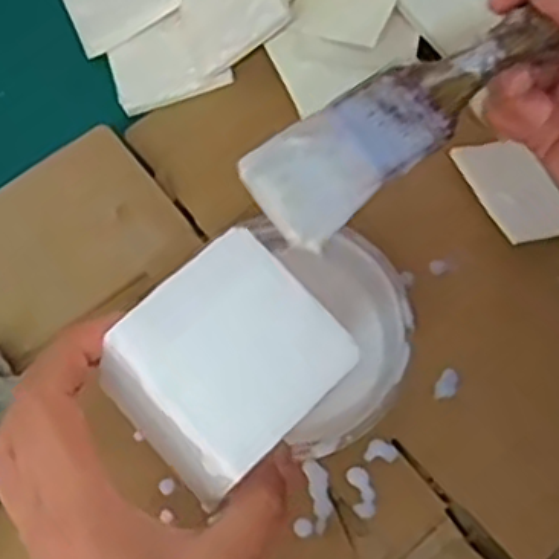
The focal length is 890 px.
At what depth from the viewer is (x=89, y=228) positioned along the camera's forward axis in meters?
0.487

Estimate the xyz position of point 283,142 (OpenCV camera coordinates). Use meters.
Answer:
(0.001, -0.050, 0.326)

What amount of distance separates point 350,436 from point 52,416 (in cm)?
14.5

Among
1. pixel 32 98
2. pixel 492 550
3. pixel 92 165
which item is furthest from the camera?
pixel 32 98

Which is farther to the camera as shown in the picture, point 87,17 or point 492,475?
point 87,17

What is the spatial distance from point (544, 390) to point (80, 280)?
247mm

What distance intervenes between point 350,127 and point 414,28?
0.215 meters

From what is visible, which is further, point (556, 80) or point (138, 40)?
point (138, 40)

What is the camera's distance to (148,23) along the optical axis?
541 millimetres

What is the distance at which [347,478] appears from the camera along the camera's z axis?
0.442 meters

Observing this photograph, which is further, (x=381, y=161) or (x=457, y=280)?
(x=457, y=280)

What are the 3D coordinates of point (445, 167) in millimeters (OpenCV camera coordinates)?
(90, -61, 485)

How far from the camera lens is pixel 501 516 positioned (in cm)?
43.1

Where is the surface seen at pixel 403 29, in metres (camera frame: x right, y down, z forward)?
(0.072, -0.146, 0.514)

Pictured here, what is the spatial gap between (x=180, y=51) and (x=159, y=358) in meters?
0.289

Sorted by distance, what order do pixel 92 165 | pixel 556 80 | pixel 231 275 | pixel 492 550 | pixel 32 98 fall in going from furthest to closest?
pixel 32 98
pixel 92 165
pixel 492 550
pixel 556 80
pixel 231 275

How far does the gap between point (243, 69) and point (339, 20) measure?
65 mm

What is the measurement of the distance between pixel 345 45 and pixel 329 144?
0.660 feet

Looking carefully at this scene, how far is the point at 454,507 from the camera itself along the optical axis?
0.437 meters

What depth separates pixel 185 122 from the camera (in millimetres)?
532

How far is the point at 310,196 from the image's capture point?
1.047ft

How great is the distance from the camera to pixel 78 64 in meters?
0.541

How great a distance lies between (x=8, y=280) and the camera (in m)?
0.479
